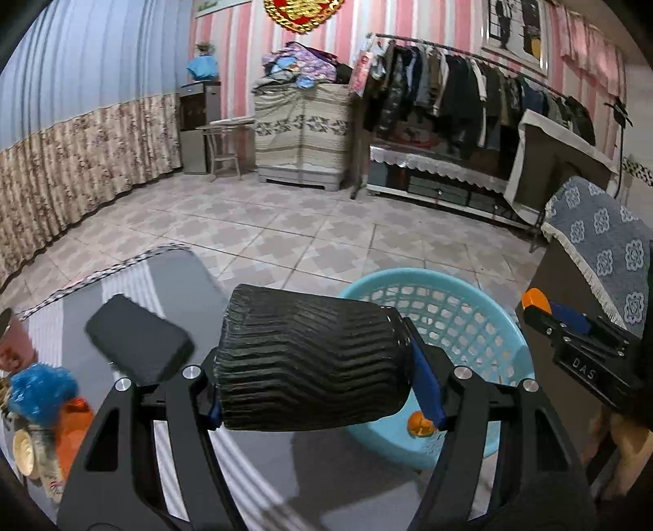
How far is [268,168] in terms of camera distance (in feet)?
6.628

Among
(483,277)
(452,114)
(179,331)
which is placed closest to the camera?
(179,331)

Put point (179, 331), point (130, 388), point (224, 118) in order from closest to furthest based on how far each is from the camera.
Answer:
point (130, 388) → point (179, 331) → point (224, 118)

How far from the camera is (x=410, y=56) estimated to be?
4.152 ft

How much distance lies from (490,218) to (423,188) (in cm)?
63.6

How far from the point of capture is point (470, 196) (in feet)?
5.786

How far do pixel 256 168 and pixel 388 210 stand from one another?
4.652 feet

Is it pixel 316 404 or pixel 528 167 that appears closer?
pixel 316 404

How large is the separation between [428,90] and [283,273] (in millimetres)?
1464

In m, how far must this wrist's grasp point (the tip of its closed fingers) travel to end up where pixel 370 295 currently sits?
0.192

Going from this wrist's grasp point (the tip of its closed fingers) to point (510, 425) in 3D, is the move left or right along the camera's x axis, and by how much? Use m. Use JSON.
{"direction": "right", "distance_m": 0.061}

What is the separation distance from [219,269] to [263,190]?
107.3 cm

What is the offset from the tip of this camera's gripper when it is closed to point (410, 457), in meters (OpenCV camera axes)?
(0.063, 0.111, 0.006)

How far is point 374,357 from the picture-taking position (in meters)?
0.082

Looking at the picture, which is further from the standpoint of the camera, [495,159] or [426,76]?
[495,159]

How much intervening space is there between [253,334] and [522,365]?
0.299 metres

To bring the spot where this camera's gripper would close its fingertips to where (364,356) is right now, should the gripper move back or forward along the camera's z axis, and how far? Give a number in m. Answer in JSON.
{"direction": "back", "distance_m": 0.049}

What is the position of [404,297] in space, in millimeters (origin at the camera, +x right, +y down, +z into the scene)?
(109, 52, 339)

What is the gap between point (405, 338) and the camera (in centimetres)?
9.2

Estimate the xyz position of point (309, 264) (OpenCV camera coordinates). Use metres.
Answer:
(-0.079, 0.023, 1.178)

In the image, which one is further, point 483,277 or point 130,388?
point 483,277

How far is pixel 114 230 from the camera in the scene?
1353mm

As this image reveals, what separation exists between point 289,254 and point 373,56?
4.857 ft

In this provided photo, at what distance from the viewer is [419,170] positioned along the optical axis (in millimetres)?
1792

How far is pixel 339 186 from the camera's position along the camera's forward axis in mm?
2108

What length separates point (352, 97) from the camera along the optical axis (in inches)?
61.46

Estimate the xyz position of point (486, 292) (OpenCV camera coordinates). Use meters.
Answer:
(0.808, 0.165, 1.083)
